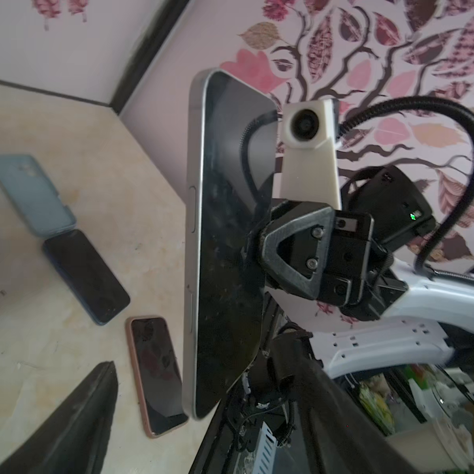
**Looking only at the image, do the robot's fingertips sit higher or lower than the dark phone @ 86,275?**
lower

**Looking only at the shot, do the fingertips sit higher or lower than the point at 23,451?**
higher

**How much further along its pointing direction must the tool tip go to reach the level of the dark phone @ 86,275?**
around 0.273 metres

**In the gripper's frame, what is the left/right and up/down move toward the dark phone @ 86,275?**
0.181 metres left, 0.160 metres down

